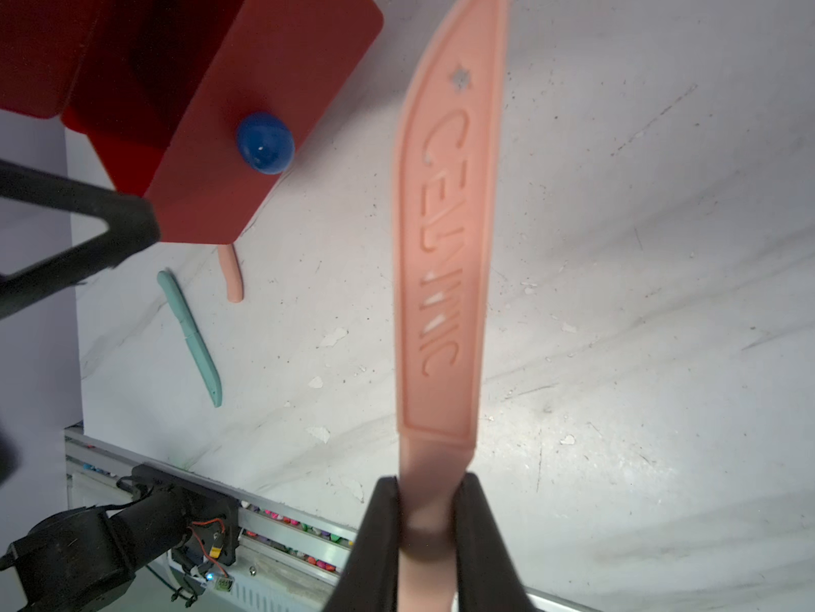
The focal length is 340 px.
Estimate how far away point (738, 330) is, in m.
0.200
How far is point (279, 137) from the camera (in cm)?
19.0
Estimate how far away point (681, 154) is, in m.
0.208
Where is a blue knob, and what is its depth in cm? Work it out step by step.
Location: (265, 138)
Edges: (247, 162), (284, 125)
Apparent size = √((284 - 247)² + (162 - 125)²) = 52 px
Actual size ≈ 2.9 cm
Depth = focal length · actual size / apparent size = 340 · 2.9 / 52 = 19.0 cm
